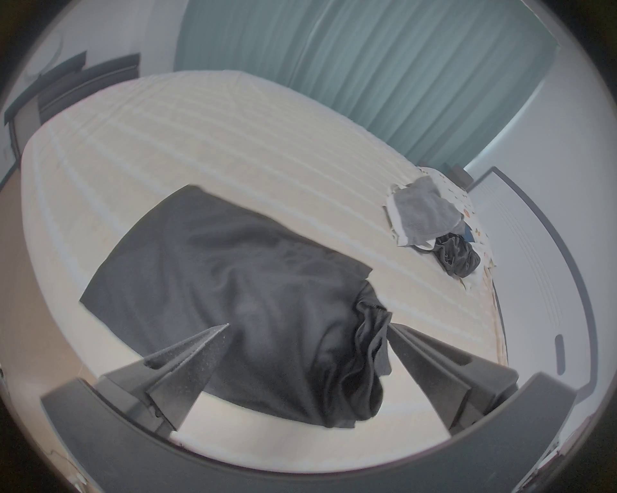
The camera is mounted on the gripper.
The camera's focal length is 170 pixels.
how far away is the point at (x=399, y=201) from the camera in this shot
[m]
0.360 m.
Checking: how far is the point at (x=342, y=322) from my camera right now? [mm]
174 mm.
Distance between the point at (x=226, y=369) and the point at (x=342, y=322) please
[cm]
12.5 cm.
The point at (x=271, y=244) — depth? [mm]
189 mm.
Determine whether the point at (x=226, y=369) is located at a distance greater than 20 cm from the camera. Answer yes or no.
No.
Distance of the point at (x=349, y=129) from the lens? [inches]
29.2 in.
